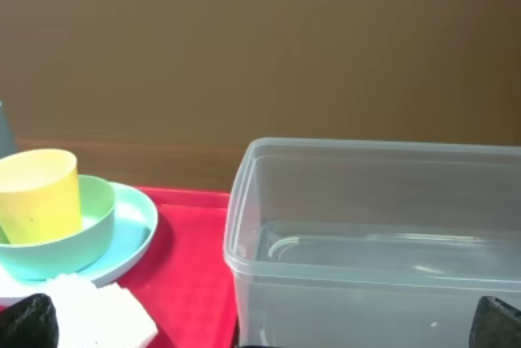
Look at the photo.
Should the camera pan right to bring the red serving tray near 177,280 to the centre of the shot?
=> no
If a hook dragged the cup horizontally until it lined up with the picture's centre, would it move right or left?
=> right
